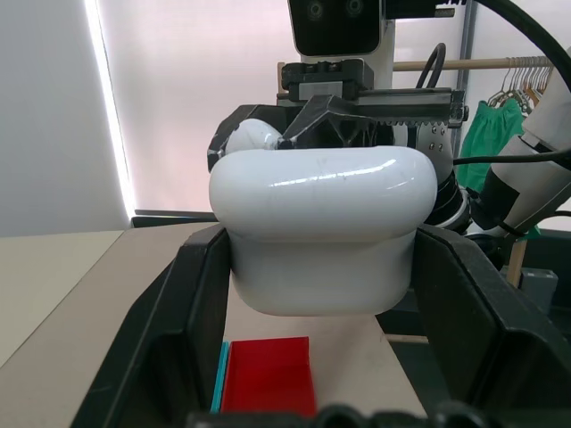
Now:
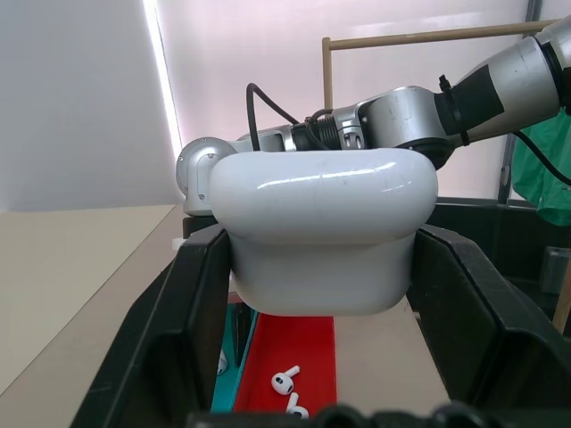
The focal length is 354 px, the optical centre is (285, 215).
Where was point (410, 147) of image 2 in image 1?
hidden
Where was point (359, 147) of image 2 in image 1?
hidden
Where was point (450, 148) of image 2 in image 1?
hidden
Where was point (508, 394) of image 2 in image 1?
on the gripper
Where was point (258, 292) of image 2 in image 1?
on the gripper
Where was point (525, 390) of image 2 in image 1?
on the gripper
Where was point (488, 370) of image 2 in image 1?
on the gripper
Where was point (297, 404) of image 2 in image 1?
out of view
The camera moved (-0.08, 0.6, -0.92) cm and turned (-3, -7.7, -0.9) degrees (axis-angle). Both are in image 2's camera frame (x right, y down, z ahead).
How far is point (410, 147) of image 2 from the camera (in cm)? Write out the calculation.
In image 1: hidden, so can't triangulate
Estimated depth ≈ 28.6 cm
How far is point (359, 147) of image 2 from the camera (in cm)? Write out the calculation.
In image 1: hidden, so can't triangulate
Estimated depth ≈ 30.4 cm
